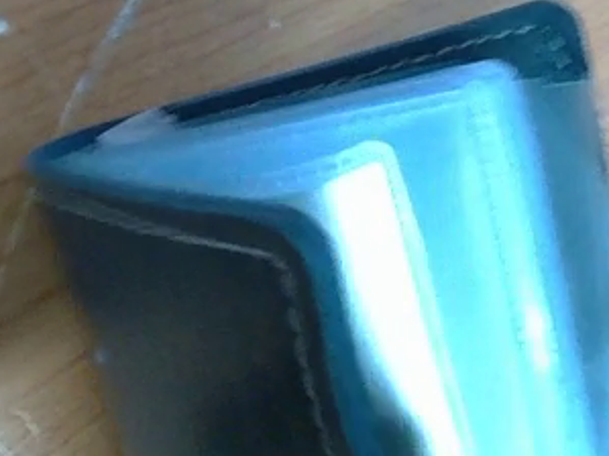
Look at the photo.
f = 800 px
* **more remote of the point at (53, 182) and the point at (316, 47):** the point at (316, 47)
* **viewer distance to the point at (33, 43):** 121mm
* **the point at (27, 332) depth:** 123mm
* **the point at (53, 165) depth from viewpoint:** 115mm
